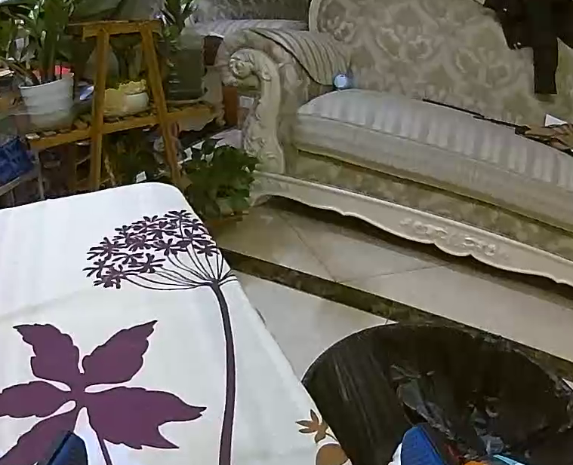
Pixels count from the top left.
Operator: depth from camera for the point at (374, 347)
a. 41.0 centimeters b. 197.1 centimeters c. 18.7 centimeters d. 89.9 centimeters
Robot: a.
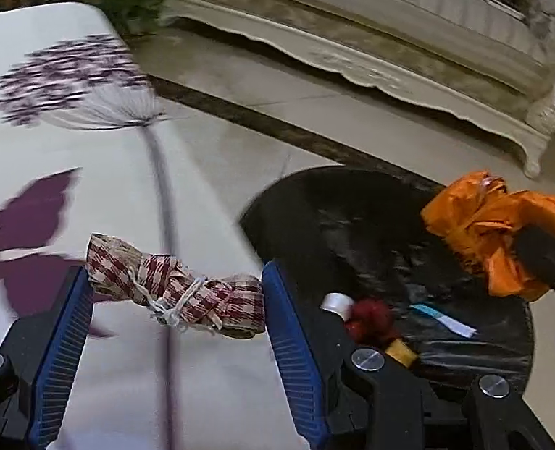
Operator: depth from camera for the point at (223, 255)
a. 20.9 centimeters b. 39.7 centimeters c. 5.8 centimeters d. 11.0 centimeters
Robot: a.
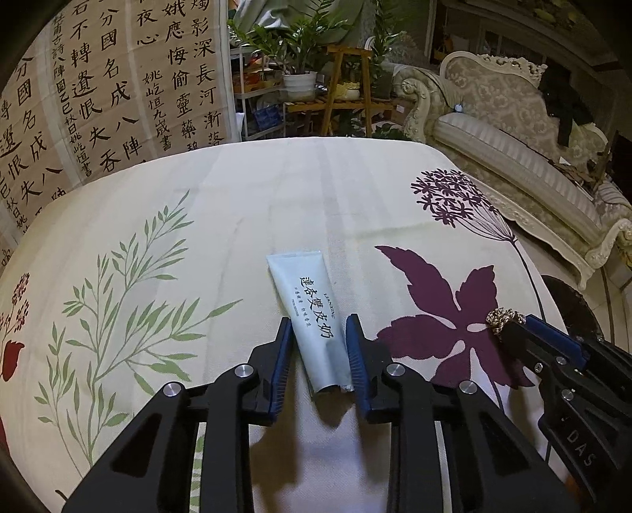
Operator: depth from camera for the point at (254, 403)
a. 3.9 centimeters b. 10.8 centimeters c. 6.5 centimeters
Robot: c.
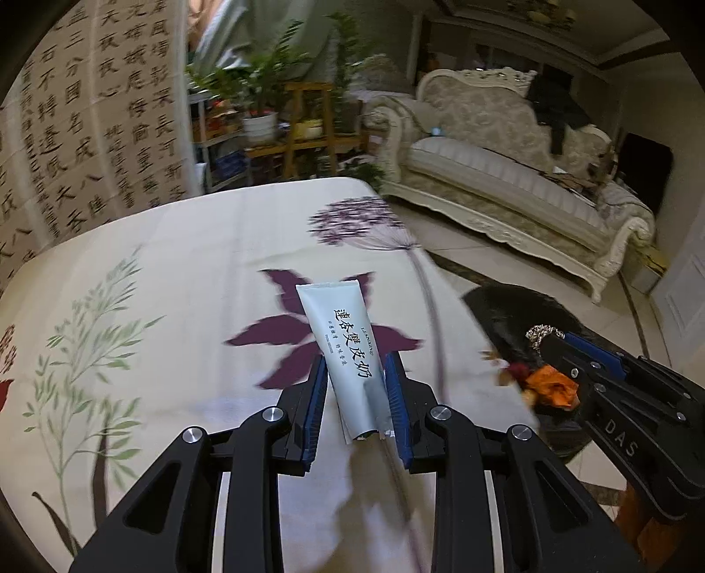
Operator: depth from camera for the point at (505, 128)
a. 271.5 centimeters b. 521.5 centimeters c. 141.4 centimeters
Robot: c.
